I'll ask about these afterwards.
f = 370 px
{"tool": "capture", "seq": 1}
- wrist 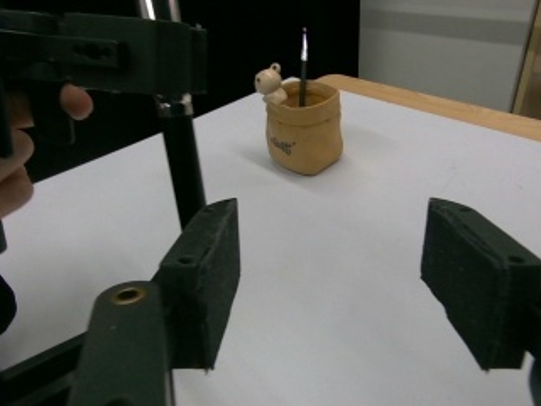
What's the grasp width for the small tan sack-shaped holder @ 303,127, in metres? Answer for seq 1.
0.077 metres
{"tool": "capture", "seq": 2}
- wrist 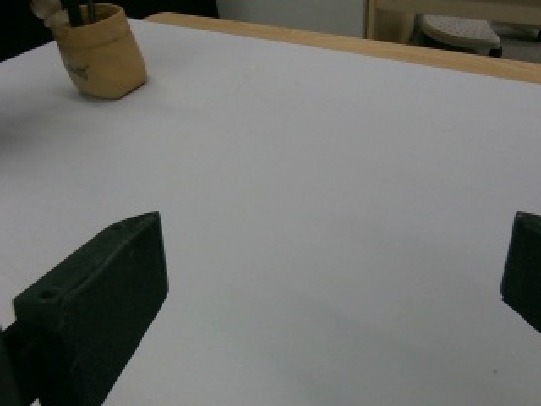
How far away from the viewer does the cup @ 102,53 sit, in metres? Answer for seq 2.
0.367 metres
